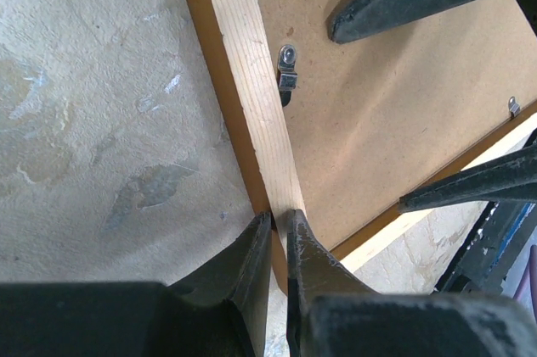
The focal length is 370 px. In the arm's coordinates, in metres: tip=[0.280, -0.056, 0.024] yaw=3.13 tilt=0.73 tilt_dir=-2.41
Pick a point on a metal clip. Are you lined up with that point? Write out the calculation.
Metal clip: pixel (288, 55)
Spot straight below the gripper: (261, 201)
Error right in the picture ≈ 0.008 m
Error up in the picture ≈ 0.063 m
Picture right, in the arm's axes = (cos(yaw), sin(yaw)) = (cos(3.13), sin(3.13)) = (-1.000, 0.012)
Picture up, in the arm's axes = (-sin(yaw), cos(yaw)) = (-0.012, -1.000)
Move = error right * picture right + error up * picture up = 0.008 * (-1.000, 0.012) + 0.063 * (-0.012, -1.000) = (-0.009, -0.063) m
Goal = tip + move = (0.280, -0.056) + (-0.009, -0.063) = (0.271, -0.119) m
Length of the move = sqrt((-0.009)^2 + (-0.063)^2) = 0.064 m
Lined up (within 0.02 m)? 0.064 >= 0.02, so no
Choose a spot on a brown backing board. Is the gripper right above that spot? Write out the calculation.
Brown backing board: pixel (401, 96)
Spot straight below the gripper: (261, 201)
Error right in the picture ≈ 0.077 m
Error up in the picture ≈ 0.041 m
Picture right, in the arm's axes = (cos(yaw), sin(yaw)) = (cos(3.13), sin(3.13)) = (-1.000, 0.012)
Picture up, in the arm's axes = (-sin(yaw), cos(yaw)) = (-0.012, -1.000)
Move = error right * picture right + error up * picture up = 0.077 * (-1.000, 0.012) + 0.041 * (-0.012, -1.000) = (-0.077, -0.040) m
Goal = tip + move = (0.280, -0.056) + (-0.077, -0.040) = (0.203, -0.096) m
Length of the move = sqrt((-0.077)^2 + (-0.040)^2) = 0.087 m
Lined up (within 0.02 m)? 0.087 >= 0.02, so no
